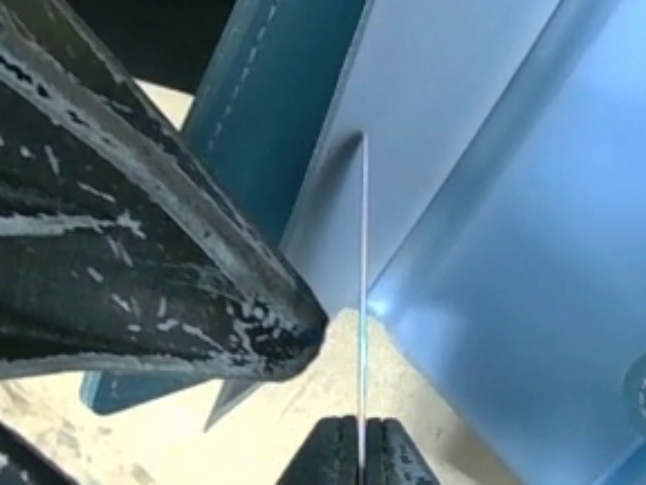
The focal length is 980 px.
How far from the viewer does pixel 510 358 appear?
0.579 feet

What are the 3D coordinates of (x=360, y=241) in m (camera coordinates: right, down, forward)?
(0.006, 0.000, 0.167)

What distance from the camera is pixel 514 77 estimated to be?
0.533ft

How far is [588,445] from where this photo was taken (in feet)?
0.569

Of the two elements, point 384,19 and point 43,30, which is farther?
point 384,19

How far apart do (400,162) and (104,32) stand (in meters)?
0.053

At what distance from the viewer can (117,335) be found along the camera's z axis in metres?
0.121

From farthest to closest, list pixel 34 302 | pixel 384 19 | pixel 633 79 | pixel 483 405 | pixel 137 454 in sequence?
pixel 137 454 > pixel 483 405 > pixel 633 79 > pixel 384 19 > pixel 34 302

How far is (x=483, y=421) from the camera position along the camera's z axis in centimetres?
18.3

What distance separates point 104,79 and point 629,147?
95mm

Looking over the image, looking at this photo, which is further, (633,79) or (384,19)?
(633,79)

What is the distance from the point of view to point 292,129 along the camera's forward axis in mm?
144

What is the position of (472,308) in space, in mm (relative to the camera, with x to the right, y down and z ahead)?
(28, 12, 178)

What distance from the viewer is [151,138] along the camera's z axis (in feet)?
0.334

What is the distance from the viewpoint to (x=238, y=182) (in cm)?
14.6

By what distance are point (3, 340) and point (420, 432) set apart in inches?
4.54

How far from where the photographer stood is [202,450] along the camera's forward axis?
10.33 inches

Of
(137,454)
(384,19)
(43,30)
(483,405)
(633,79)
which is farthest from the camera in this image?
(137,454)

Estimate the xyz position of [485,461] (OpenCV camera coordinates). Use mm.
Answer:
(34, 46, 201)

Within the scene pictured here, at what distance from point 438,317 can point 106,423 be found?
14.4cm

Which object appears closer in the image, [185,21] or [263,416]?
[185,21]
